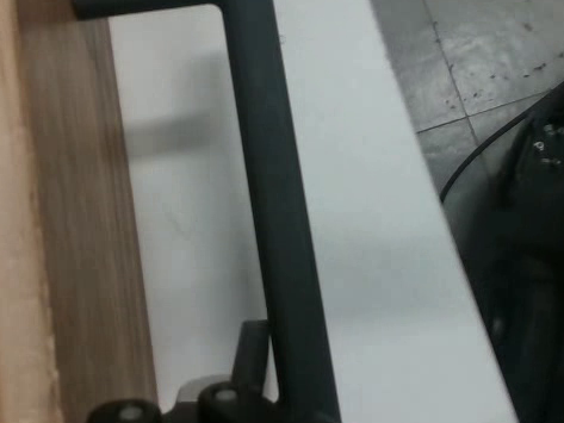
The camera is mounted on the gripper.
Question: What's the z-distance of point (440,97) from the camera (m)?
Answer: 0.889 m.

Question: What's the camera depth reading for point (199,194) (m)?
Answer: 0.268 m.

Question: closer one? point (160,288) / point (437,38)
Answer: Point (160,288).

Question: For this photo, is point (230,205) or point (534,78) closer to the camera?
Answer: Point (230,205).

